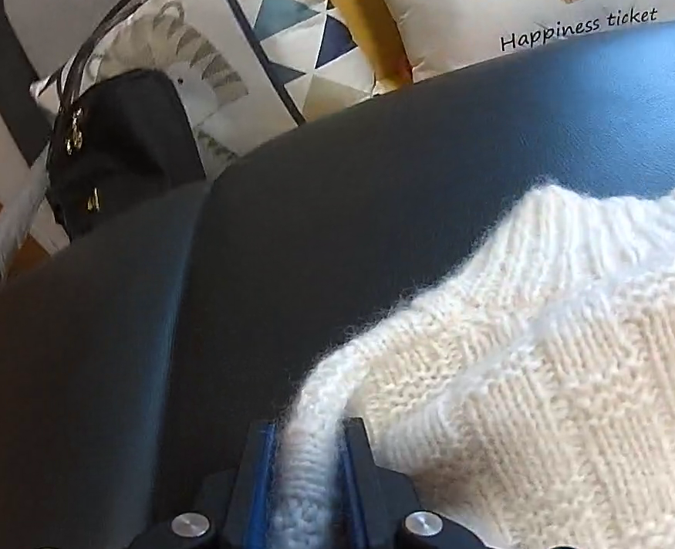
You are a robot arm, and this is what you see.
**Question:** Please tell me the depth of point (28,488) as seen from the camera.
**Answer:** Roughly 171 millimetres.

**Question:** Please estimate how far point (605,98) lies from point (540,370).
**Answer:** approx 163 millimetres

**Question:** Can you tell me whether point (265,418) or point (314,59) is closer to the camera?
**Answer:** Going with point (265,418).

